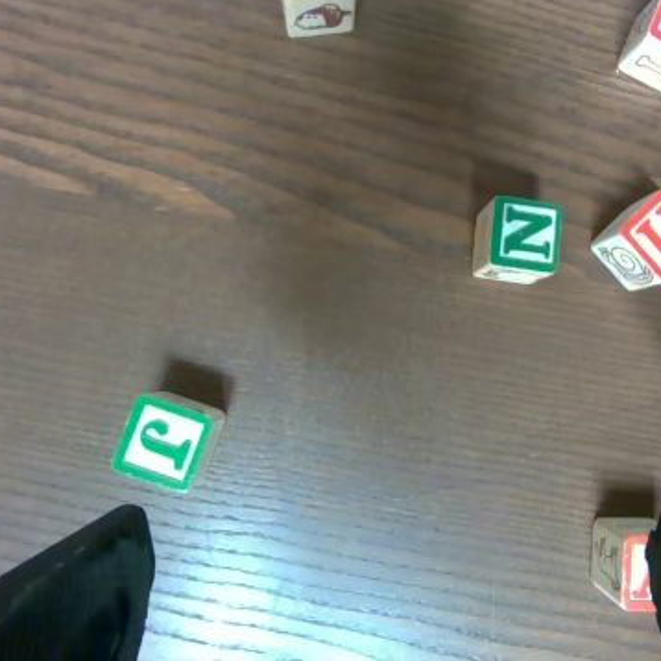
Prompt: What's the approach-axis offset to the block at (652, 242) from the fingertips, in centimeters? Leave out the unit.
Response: 17.0

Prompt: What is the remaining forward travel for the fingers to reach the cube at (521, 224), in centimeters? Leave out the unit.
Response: 16.7

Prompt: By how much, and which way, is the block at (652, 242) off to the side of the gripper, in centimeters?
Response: 10.8 to the right

